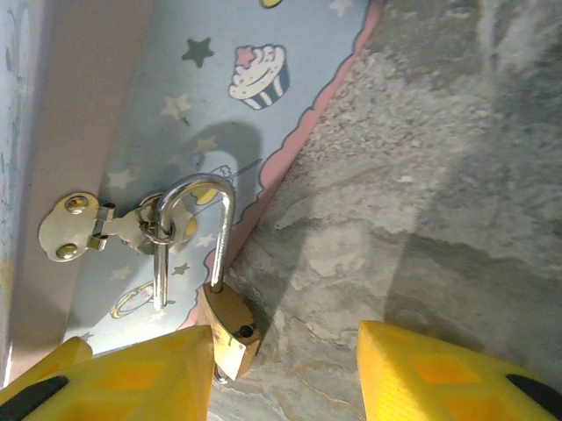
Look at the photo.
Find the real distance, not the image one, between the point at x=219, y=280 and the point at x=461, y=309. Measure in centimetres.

Looks like 8.2 centimetres.

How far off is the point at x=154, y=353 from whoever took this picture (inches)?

About 2.9 inches.

